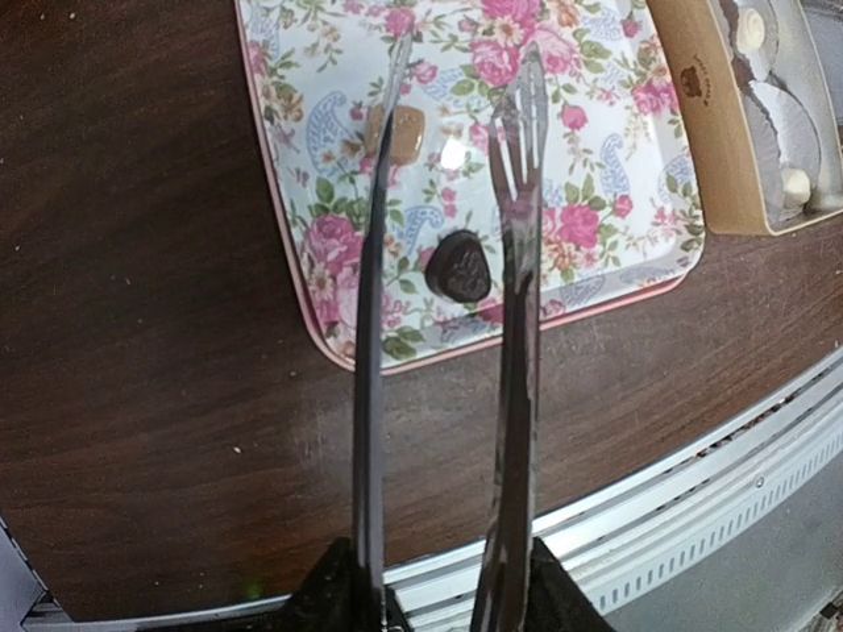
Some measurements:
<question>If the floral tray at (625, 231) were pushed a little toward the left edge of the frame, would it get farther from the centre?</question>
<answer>No</answer>
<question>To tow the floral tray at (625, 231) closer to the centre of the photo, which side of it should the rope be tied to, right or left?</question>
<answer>Left</answer>
